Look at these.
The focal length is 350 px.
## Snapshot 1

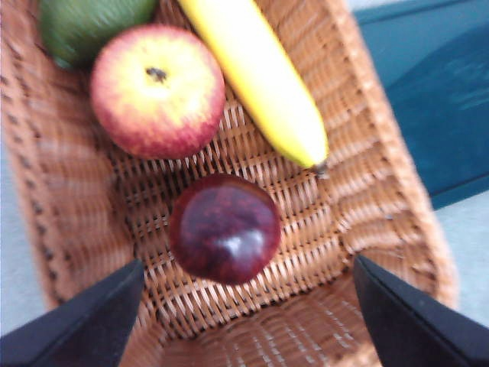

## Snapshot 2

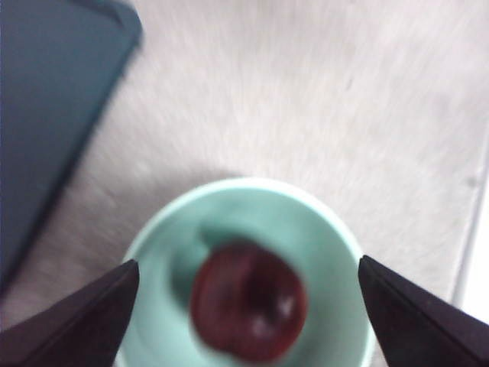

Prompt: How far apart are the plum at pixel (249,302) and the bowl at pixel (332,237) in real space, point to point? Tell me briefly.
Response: Estimated: 5.2 centimetres.

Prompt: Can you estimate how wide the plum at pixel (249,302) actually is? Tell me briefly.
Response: 5.7 centimetres, roughly.

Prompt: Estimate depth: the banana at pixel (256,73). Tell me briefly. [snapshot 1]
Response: About 20.2 centimetres from the camera.

